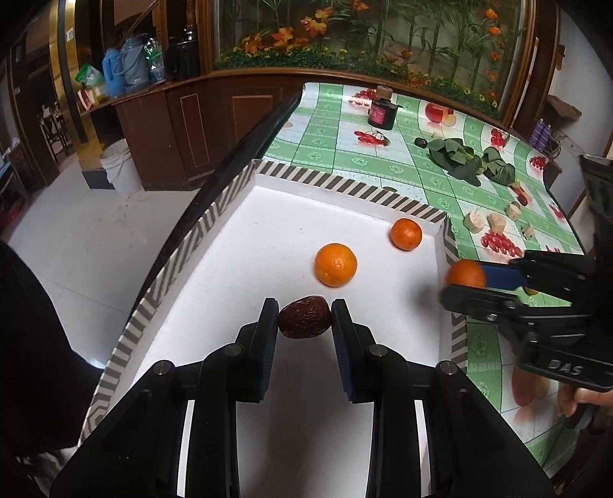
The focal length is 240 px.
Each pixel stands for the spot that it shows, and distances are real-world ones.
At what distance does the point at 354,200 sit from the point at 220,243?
0.146 m

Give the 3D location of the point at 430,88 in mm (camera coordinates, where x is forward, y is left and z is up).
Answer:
(927, -694, 886)

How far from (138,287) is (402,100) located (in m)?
1.298

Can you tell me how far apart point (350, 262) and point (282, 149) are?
9.19 inches

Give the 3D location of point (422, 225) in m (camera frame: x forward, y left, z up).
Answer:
(0.239, -0.131, 0.028)

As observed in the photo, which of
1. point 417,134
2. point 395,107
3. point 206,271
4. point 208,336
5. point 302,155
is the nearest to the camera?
point 208,336

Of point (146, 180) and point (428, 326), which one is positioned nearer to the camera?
point (428, 326)

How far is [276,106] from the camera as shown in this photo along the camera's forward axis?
473 millimetres

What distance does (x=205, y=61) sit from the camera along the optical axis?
2.854 ft

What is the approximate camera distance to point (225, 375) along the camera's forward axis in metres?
0.065

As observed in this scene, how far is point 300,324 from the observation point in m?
0.113

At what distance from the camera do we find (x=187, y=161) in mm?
1262

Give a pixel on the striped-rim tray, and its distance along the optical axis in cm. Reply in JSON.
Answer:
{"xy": [337, 184], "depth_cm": 24.6}

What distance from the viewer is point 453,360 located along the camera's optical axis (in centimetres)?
13.9

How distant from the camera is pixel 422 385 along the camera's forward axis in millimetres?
63

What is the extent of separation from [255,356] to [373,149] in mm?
378

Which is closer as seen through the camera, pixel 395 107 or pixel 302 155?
pixel 302 155

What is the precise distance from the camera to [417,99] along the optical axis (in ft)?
1.469

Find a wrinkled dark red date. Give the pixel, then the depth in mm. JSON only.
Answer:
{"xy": [305, 316], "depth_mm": 114}
